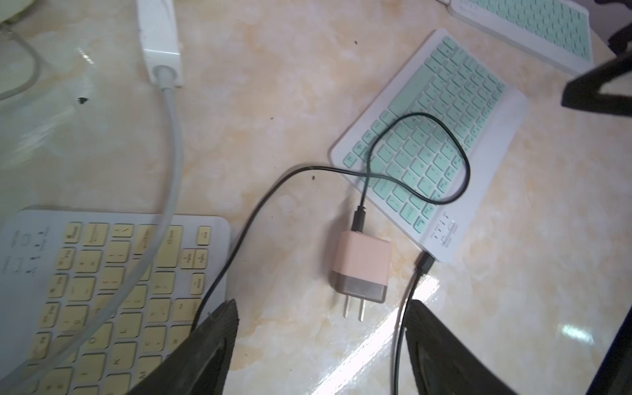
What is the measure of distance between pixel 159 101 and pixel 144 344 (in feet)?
0.604

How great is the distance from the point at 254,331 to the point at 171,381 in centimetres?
12.5

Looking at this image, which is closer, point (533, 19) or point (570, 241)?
point (570, 241)

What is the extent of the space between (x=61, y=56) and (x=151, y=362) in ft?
0.826

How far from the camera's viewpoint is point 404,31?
0.286 metres

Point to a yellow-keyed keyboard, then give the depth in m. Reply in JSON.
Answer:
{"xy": [113, 280], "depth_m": 0.158}

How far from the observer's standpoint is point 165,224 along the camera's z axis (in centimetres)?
17.0

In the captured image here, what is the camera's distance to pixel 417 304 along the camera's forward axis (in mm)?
89

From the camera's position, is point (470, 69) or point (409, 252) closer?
point (409, 252)

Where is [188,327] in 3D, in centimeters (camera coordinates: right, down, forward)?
(-9.4, 9.3, 15.9)

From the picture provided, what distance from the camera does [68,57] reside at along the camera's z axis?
0.195 m

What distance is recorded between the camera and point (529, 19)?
13.42 inches

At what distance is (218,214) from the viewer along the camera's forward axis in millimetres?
186

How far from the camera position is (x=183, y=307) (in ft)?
0.530

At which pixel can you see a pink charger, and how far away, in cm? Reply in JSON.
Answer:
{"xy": [360, 265], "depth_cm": 17.2}

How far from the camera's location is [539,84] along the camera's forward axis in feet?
1.017

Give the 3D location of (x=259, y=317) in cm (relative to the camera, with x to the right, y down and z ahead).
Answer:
(-4.6, 9.4, 17.3)

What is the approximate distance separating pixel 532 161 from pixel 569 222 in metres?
0.075

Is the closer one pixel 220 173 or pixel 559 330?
pixel 220 173
